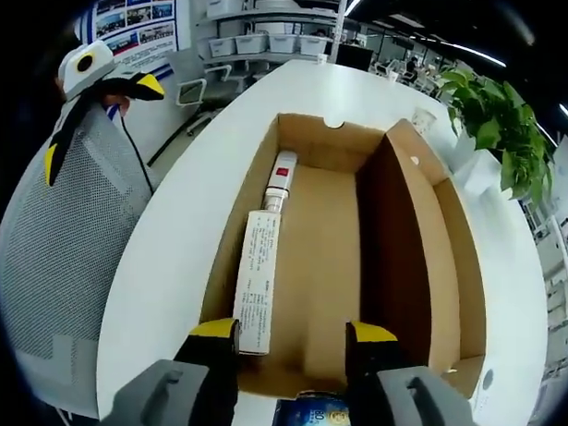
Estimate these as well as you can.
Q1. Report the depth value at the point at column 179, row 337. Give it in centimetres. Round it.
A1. About 15 centimetres.

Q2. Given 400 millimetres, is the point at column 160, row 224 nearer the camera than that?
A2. Yep.

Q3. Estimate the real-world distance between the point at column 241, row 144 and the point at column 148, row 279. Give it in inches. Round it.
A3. About 11 inches.

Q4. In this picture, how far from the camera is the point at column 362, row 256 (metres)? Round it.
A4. About 0.21 metres.

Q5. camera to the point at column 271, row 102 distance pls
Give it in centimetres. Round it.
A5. About 47 centimetres.

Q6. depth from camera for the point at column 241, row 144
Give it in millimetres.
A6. About 341 millimetres.

